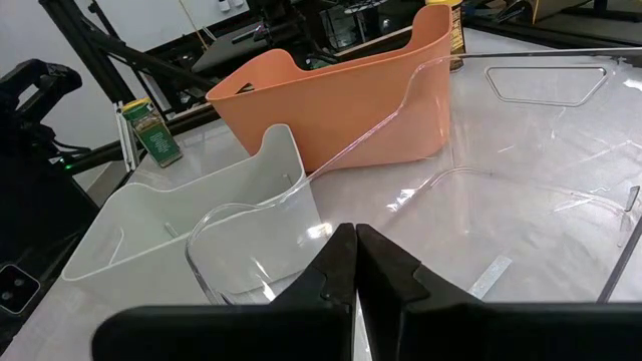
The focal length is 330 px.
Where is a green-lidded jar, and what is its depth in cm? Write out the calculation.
Pixel: (141, 114)
Endpoints: (132, 101), (172, 161)
Size in the image = sqrt((172 - 132)^2 + (161 - 101)^2) = 72 px
True size ≈ 12.1 cm
Depth = focal length * true size / size in the image = 330 * 12.1 / 72 = 55.5 cm
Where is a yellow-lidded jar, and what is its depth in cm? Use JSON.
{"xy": [459, 46], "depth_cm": 49.5}
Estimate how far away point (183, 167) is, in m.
0.56
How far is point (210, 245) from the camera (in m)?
0.24
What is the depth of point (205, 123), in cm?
73.7
